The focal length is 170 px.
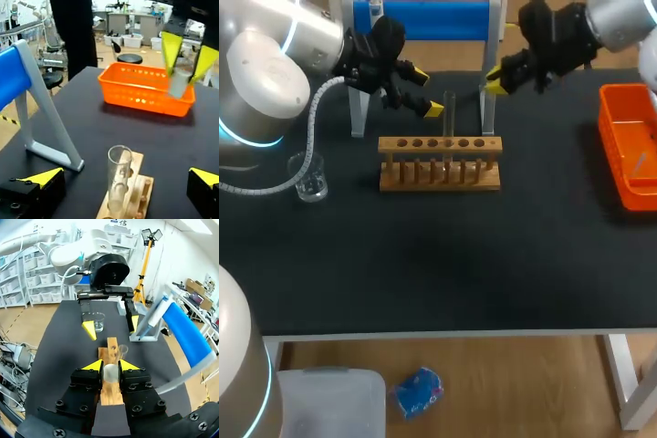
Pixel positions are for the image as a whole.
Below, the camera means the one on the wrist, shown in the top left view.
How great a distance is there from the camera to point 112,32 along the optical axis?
3.710m

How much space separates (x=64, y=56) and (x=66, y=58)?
0.043 meters

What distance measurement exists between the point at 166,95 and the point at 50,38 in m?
2.699

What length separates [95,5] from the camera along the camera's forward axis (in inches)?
189.29

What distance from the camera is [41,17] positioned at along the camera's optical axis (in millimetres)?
2313

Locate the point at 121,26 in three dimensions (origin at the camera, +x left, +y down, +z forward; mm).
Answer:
(-237, -1908, 3586)

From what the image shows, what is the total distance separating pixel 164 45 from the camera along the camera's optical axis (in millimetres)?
139

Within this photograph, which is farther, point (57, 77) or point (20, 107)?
point (57, 77)

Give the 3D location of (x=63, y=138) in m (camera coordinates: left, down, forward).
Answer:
(0.087, 0.054, 0.308)

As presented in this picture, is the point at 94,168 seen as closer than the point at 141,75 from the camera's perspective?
Yes

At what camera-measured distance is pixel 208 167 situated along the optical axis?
33.8 cm

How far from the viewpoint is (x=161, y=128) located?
454mm

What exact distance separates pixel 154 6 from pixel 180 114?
382.4 centimetres

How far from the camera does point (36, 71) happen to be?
0.244 m

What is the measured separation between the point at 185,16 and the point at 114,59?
294.1 cm

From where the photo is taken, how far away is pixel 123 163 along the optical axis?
0.138 meters

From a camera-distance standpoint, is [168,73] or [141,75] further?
[141,75]
